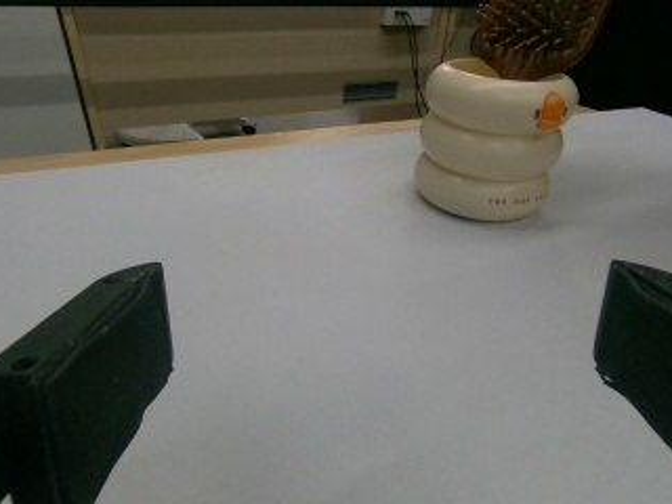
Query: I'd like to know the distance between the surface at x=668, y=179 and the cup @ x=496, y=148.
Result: ~23.3 cm.
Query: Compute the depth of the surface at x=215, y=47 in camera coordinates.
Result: ~132.3 cm.
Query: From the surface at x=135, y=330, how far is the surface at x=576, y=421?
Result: ~18.5 cm.
